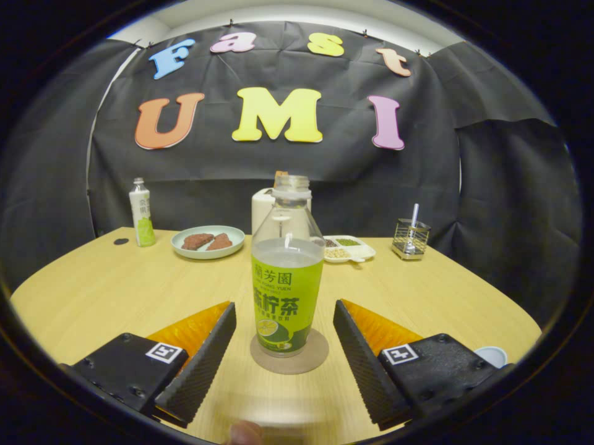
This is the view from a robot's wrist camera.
Q1. So how far away from us is the divided tray seen at (348, 249) in this picture?
A1. 19.6 inches

Q2. Between the bottle seen at (287, 272) and the round coaster seen at (290, 361), which is nearer the lens?
A2. the bottle

Q3. So how far away from us is the spot at pixel (302, 133) in this picture?
A3. 27.0 inches

Q4. Say the depth of the spot at pixel (401, 321).
A4. 9.1 inches

Q5. Looking at this photo, would you say the spot at pixel (386, 235) is nearer to the camera than the spot at pixel (168, 167)?
A5. no

Q6. In this picture, how far from the camera is the spot at pixel (182, 172)?
A6. 24.9 inches

